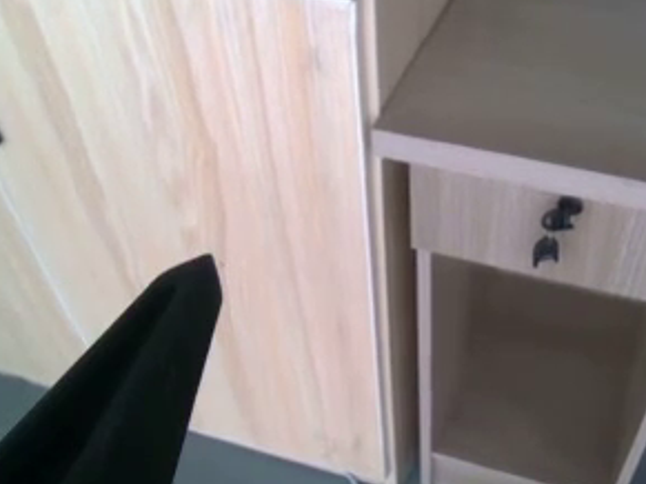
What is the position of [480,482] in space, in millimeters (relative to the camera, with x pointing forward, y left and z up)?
(985, -222, -341)

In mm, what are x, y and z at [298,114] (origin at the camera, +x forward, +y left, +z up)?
(621, 17, 103)

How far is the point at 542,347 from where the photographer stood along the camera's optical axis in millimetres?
1066

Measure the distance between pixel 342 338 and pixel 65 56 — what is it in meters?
0.377

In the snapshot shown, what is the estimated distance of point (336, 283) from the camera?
29.29 inches

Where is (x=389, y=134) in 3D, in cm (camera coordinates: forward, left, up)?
(60.0, -5.6, 8.6)

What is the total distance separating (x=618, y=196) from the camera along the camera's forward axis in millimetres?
548

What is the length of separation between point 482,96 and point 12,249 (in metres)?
0.597

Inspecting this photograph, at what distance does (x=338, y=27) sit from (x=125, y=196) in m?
0.323

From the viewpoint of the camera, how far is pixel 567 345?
106.4 centimetres

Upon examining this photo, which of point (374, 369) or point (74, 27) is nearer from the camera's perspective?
point (74, 27)

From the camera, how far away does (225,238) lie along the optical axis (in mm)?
758

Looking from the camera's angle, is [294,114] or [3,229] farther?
[3,229]

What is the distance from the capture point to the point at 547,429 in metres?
0.978

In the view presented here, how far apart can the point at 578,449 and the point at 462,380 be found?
7.52 inches

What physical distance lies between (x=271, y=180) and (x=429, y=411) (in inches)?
14.91

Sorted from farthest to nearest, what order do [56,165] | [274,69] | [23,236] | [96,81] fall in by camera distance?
[23,236]
[56,165]
[96,81]
[274,69]

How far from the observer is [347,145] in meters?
0.622

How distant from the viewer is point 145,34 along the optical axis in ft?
2.058

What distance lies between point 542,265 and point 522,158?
0.123 meters

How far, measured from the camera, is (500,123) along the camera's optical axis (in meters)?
0.600

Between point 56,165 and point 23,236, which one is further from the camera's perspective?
point 23,236

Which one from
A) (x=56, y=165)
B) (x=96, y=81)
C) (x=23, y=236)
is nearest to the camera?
(x=96, y=81)
